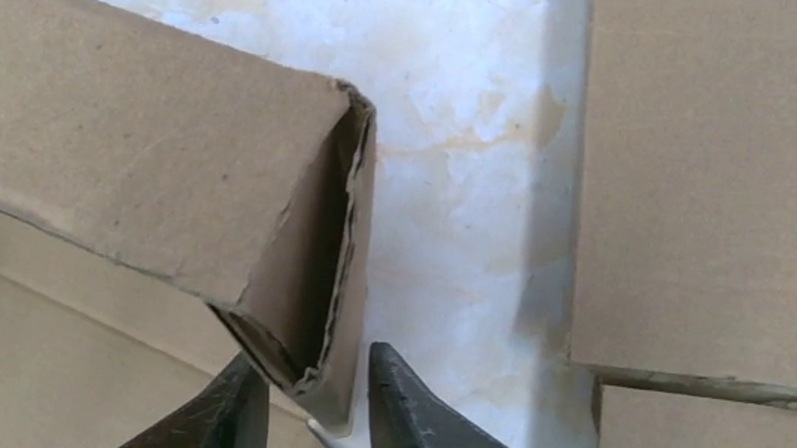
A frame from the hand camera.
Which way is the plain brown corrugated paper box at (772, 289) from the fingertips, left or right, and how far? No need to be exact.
11 cm right or so.

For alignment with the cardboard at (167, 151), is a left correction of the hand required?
yes

